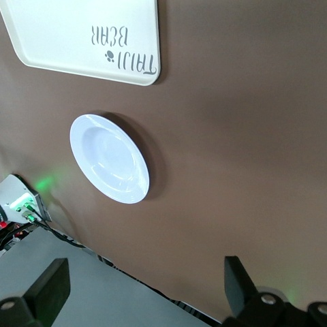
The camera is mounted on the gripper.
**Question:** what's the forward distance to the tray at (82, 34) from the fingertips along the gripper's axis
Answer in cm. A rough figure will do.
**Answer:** 33

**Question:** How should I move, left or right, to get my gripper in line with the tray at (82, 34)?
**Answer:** left

